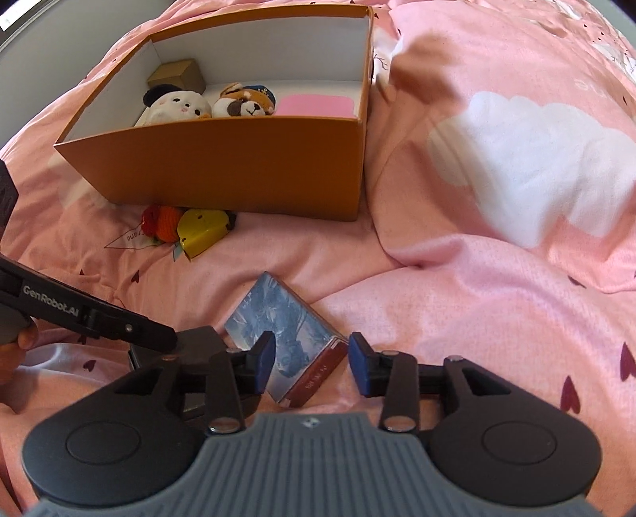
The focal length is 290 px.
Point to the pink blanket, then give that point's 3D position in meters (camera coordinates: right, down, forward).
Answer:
(457, 318), at (0.086, 0.030, 0.162)

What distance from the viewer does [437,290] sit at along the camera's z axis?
183mm

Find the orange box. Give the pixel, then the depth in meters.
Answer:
(222,175), 0.228 meters

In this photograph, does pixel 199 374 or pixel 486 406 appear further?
pixel 199 374

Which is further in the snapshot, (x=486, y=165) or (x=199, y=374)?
(x=486, y=165)

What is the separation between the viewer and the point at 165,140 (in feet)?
0.63

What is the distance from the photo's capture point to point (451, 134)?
187 millimetres

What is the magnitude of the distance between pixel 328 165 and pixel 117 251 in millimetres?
253

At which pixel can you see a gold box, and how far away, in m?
(179,76), 0.301 m

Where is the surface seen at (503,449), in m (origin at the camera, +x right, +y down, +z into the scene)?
(0.038, 0.036, 0.042)

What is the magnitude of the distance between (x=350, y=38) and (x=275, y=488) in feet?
1.28

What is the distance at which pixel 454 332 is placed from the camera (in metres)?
0.15

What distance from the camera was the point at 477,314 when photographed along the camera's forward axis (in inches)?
5.99

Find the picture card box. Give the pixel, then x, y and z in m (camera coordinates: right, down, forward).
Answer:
(284,338), at (-0.018, 0.046, 0.191)

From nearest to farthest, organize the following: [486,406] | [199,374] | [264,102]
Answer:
1. [486,406]
2. [199,374]
3. [264,102]

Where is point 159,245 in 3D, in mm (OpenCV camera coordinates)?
(-170, -25, 302)

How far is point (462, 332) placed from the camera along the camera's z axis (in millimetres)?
150

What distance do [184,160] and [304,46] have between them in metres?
0.22

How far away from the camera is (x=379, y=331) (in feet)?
0.59

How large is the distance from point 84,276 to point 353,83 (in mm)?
404

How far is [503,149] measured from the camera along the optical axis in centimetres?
15.7
